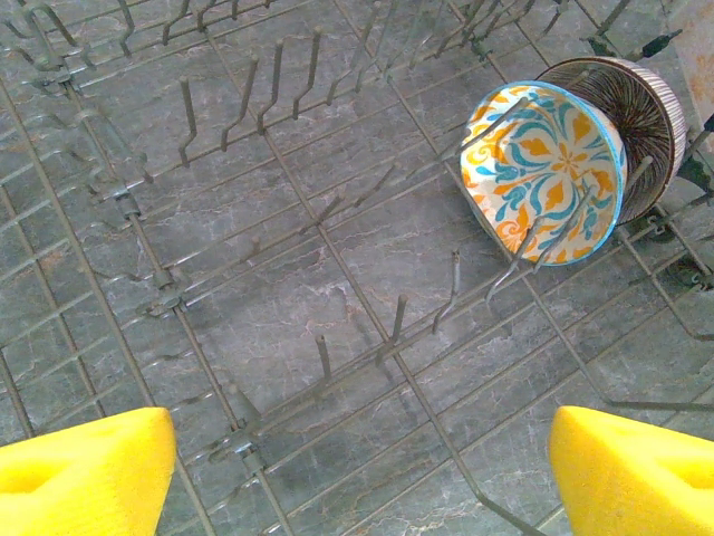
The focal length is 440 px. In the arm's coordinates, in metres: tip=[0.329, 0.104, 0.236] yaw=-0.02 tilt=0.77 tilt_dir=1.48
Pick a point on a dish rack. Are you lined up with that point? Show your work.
Dish rack: pixel (237, 214)
Where the gripper would land, going straight down: (340, 412)
Gap right in the image ≈ -0.082 m
Gap up in the image ≈ 0.146 m
Image right, in the arm's axes = (cos(yaw), sin(yaw)) = (cos(-0.02), sin(-0.02)) = (1.000, -0.020)
Image up, in the arm's axes = (-sin(yaw), cos(yaw)) = (0.020, 1.000)
Move = gap right · image right + gap up · image up = -0.082 · (1.000, -0.020) + 0.146 · (0.020, 1.000) = (-0.079, 0.148) m
Goal = tip + move = (0.329, 0.104) + (-0.079, 0.148) = (0.250, 0.252) m
Length of the move = √((-0.079)² + 0.148²) = 0.168 m
Lined up (within 0.02 m)? 0.168 ≥ 0.02, so no
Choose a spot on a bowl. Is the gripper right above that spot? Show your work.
Bowl: pixel (556, 150)
Where the gripper would land, going straight down: (340, 412)
Gap right in the image ≈ 0.149 m
Gap up in the image ≈ 0.175 m
Image right, in the arm's axes = (cos(yaw), sin(yaw)) = (cos(-0.02), sin(-0.02)) = (1.000, -0.020)
Image up, in the arm's axes = (-sin(yaw), cos(yaw)) = (0.020, 1.000)
Move = gap right · image right + gap up · image up = 0.149 · (1.000, -0.020) + 0.175 · (0.020, 1.000) = (0.152, 0.172) m
Goal = tip + move = (0.329, 0.104) + (0.152, 0.172) = (0.481, 0.276) m
Length of the move = √(0.152² + 0.172²) = 0.230 m
Lined up (within 0.02 m)? 0.230 ≥ 0.02, so no
